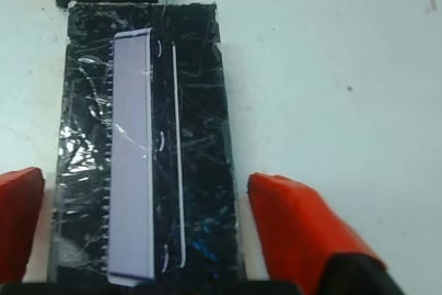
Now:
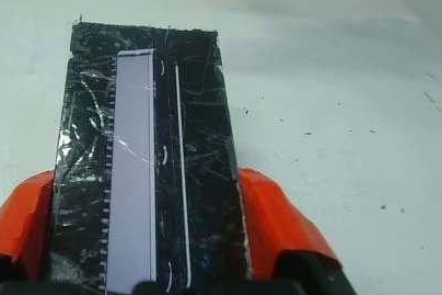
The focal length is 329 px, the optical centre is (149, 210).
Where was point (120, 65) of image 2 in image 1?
moved
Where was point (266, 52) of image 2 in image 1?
out of view
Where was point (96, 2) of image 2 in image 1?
out of view
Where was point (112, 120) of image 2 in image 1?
moved
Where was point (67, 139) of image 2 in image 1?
moved
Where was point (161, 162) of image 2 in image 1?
moved
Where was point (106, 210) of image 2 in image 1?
moved
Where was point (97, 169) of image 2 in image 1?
moved
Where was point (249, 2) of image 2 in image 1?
out of view
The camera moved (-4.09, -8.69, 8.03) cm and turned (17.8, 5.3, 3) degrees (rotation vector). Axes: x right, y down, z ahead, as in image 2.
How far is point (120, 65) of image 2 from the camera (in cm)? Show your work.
Same point in image 1: it moved, so can't triangulate
Depth ≈ 12.8 cm
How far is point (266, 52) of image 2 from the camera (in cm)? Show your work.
Same point in image 1: out of view, so can't triangulate
Depth ≈ 21.1 cm
